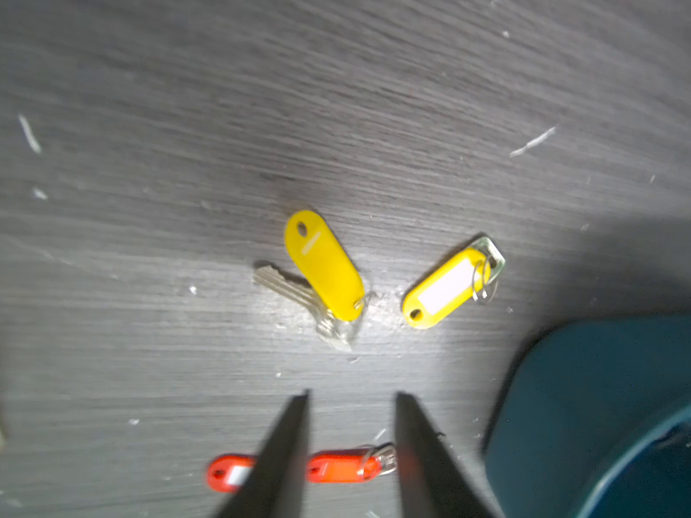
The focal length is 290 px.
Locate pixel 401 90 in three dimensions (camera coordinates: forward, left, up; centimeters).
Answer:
(10.8, -2.1, 6.0)

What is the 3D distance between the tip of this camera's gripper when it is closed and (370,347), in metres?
0.058

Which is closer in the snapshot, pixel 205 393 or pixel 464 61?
pixel 464 61

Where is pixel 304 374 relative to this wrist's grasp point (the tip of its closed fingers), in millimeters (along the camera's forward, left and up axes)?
(53, 21, -7)

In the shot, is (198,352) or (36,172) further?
(198,352)

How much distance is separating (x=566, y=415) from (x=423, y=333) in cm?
7.6

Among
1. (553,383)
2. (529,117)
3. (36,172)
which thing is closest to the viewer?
(36,172)

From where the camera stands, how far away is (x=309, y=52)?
97 mm

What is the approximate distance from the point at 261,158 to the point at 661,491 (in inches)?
13.53

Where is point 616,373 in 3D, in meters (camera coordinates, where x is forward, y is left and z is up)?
(0.139, -0.129, -0.051)

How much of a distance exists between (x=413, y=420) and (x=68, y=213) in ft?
0.420

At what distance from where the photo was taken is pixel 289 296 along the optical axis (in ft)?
0.429

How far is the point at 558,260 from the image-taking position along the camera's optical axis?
159 mm

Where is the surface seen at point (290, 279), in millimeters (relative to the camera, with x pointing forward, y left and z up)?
(128, 24, -8)

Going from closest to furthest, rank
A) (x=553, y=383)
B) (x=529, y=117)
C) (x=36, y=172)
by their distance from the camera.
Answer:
(x=36, y=172)
(x=529, y=117)
(x=553, y=383)

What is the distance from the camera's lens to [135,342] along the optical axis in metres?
0.123

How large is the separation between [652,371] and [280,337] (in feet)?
0.560

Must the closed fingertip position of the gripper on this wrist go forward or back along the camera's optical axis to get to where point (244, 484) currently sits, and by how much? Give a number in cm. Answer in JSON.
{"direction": "back", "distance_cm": 3.6}

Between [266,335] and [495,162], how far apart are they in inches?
5.01

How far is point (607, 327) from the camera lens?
6.62 inches

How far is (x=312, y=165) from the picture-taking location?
111 mm

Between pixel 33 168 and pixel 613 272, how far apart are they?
275 mm

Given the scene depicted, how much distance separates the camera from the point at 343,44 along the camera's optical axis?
0.098 metres

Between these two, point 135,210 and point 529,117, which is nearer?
point 135,210

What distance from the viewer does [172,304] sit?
120mm

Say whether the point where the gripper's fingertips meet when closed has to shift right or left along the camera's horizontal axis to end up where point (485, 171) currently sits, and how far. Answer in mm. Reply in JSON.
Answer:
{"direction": "right", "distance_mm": 62}

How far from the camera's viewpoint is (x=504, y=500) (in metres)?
0.185
